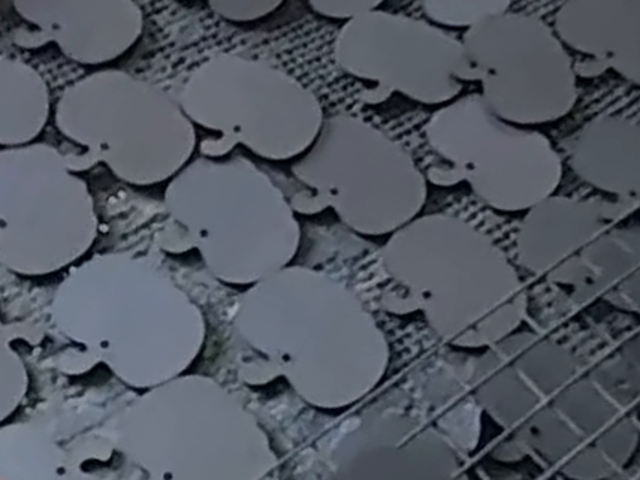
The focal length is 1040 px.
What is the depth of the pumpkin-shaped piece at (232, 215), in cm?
56.0
